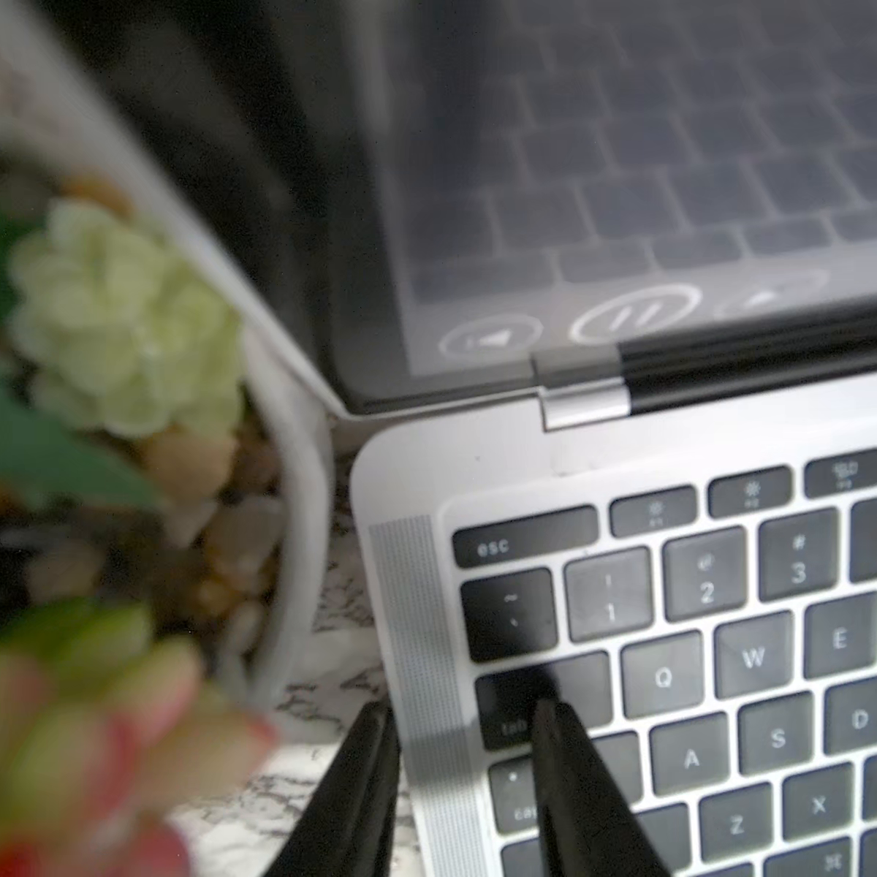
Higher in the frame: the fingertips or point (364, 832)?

The fingertips

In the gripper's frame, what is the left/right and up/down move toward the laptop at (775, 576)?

Right by 6.0 centimeters and up by 2.5 centimeters

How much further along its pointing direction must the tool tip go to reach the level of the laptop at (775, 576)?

1.1 centimeters

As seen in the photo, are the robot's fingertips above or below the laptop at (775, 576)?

Below

